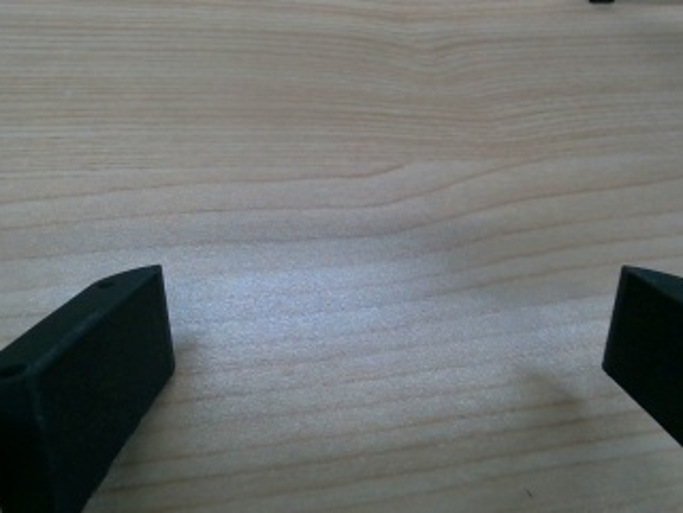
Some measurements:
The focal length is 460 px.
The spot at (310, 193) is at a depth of 16 cm.
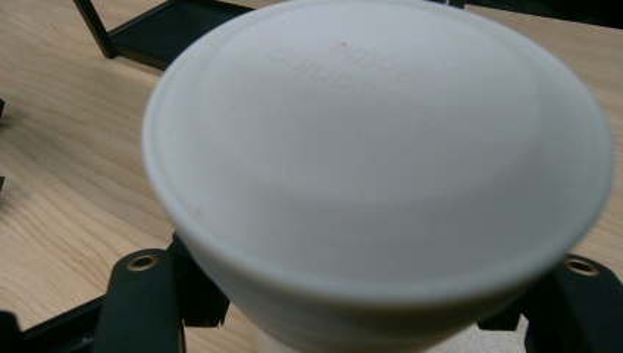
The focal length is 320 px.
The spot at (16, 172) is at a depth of 25 cm.
